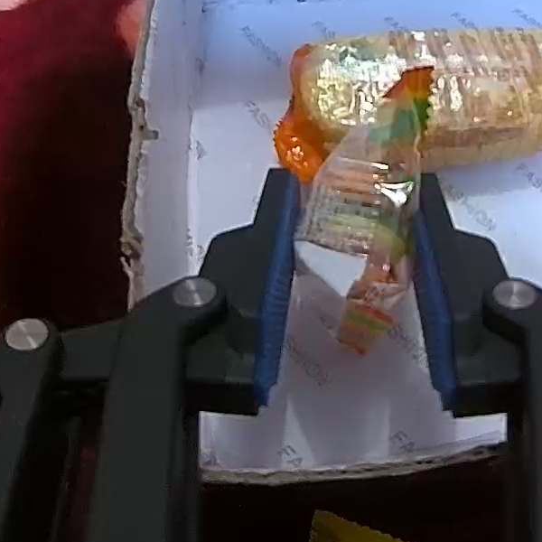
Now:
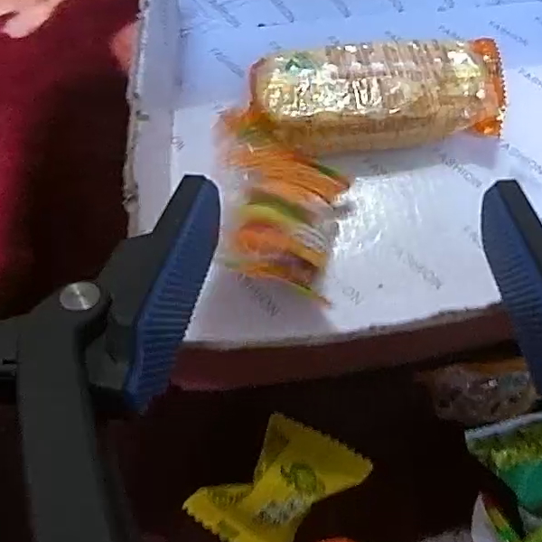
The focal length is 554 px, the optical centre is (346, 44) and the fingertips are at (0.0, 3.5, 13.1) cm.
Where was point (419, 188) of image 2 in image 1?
[502, 216]
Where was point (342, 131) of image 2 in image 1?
[413, 144]
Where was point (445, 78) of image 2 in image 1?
[537, 77]
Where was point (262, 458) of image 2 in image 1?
out of view
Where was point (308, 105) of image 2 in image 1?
[369, 109]
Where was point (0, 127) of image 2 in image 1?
out of view
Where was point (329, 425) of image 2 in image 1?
[388, 516]
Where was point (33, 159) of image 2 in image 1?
[12, 170]
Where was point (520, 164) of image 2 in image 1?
out of view
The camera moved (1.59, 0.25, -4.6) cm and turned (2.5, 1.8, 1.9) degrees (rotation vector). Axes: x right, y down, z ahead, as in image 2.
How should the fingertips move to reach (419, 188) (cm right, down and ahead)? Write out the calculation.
In image 1: (502, 216)
Lens distortion: too large to triangulate
Depth by eye ≈ 19.5 cm
Right of the camera ≈ 2.7 cm
Down from the camera ≈ 5.2 cm
Offset = (right, down, depth) − fingertips = (2.7, 5.2, 19.5) − (0.0, 3.5, 13.1) = (2.7, 1.7, 6.4) cm
Between the fingers? no
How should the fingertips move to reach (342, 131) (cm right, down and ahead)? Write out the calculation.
In image 1: (413, 144)
Lens distortion: small
Without the rotation = (413, 144) rotated by (-2.5, -1.8, -1.9) degrees = (400, 167)
Parallax in x = 400 − 342 = 58 px
Pixels from centre = 400 − 346 = 54 px
Depth = (focal length × move right − pixels from centre × move ahead) / parallax = (554 × 1.59 − 54 × (-4.6)) / 58 = (880.86 − (-248.4)) / 58 = 1129.26 / 58 = 19.5 cm
Right of the camera = (x − centre x) × depth / focal length = (342 − 346) × 19.5 / 554 = -0.1 cm
Down from the camera = (y − centre y) × depth / focal length = (131 − 44) × 19.5 / 554 = 3.1 cm
Offset = (right, down, depth) − fingertips = (-0.1, 3.1, 19.5) − (0.0, 3.5, 13.1) = (-0.1, -0.4, 6.4) cm
Between the fingers? no
